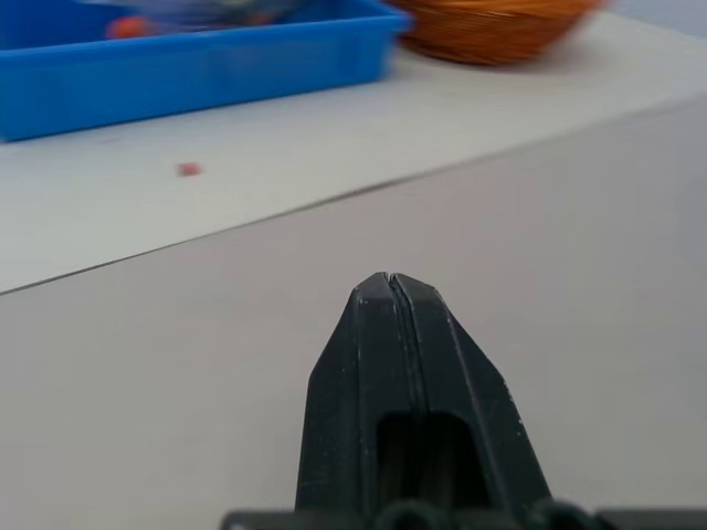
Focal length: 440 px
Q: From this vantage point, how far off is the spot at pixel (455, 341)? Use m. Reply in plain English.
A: From where the picture was taken, the spot at pixel (455, 341) is about 0.07 metres away.
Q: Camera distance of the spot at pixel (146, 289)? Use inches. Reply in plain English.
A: Seen from the camera, the spot at pixel (146, 289) lies at a depth of 7 inches.
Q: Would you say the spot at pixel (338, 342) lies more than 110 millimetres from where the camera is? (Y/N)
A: N
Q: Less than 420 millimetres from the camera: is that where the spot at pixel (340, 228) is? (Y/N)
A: Y
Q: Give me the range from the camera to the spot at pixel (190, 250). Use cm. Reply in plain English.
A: The spot at pixel (190, 250) lies at roughly 21 centimetres from the camera.
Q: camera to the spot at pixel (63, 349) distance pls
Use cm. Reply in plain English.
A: From where the picture was taken, the spot at pixel (63, 349) is about 17 centimetres away.
